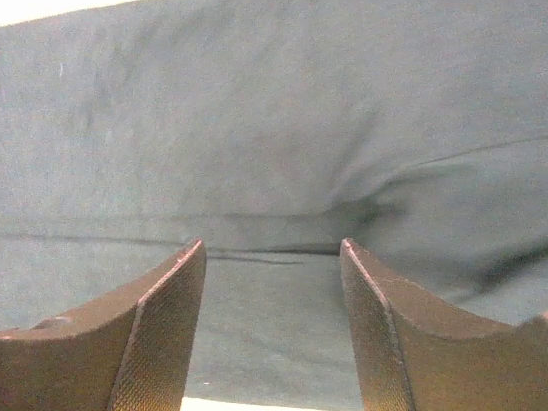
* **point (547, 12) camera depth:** 0.18 m.
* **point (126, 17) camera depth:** 0.23 m.
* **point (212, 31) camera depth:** 0.22 m.
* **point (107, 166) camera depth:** 0.25 m.
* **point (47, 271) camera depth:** 0.28 m.
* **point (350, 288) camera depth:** 0.13 m.
